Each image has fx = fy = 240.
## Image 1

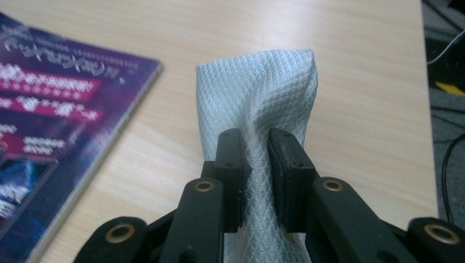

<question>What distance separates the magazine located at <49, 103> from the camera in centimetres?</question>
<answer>It's roughly 19.9 centimeters from the lens.</answer>
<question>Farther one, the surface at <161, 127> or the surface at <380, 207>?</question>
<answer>That would be the surface at <161, 127>.</answer>
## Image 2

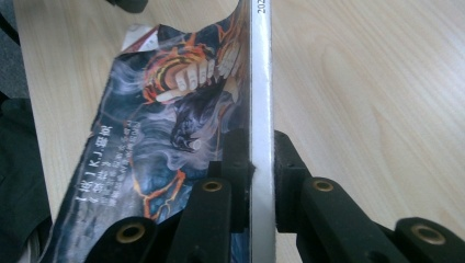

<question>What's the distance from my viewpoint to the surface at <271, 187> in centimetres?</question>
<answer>That's 7.6 centimeters.</answer>
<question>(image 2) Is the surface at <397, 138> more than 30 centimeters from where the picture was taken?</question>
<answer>no</answer>
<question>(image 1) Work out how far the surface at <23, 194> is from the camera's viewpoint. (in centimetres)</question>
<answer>Depth: 16.1 centimeters.</answer>
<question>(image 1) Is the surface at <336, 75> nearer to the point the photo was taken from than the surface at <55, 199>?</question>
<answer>no</answer>
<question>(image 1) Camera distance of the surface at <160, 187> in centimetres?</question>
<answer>Looks like 16.9 centimeters.</answer>
